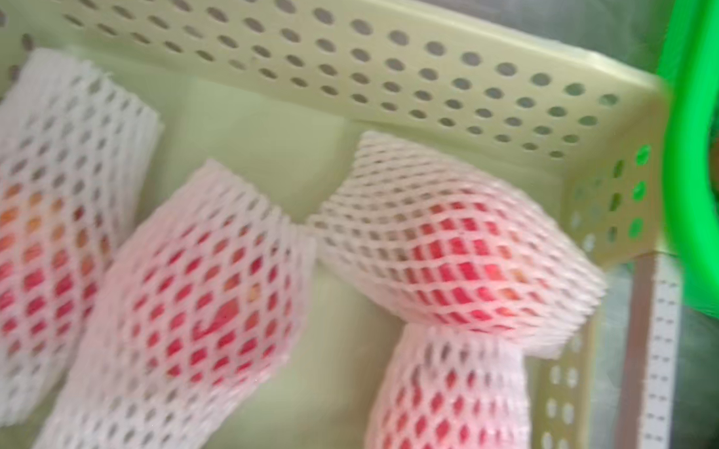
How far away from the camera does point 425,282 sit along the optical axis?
173mm

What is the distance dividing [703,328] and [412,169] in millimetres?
187

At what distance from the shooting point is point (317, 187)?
0.773 ft

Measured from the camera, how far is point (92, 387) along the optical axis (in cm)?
16.0

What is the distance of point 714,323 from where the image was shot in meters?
0.219

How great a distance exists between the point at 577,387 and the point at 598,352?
0.017 metres

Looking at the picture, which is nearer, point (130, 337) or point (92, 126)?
point (130, 337)

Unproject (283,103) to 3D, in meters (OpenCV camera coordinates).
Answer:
(-0.037, -0.058, 0.246)

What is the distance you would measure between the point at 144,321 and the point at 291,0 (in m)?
0.121

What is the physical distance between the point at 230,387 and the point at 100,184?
3.49 inches

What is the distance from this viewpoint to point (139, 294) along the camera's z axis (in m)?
0.159

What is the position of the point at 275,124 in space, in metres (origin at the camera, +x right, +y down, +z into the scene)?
(-0.041, -0.047, 0.243)

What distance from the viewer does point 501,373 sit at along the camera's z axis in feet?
0.501

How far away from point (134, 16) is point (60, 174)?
3.08 inches

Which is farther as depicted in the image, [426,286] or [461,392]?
[426,286]

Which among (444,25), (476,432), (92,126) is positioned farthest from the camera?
(92,126)

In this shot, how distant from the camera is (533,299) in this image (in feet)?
0.509

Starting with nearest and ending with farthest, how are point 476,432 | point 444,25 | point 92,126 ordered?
point 476,432 < point 444,25 < point 92,126

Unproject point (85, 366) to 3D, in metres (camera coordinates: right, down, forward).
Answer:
(-0.092, 0.046, 0.162)

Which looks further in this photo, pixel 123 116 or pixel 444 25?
pixel 123 116

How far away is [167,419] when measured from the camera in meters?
0.164

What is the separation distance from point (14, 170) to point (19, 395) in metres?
0.077

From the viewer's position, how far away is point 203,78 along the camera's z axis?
24.8 centimetres
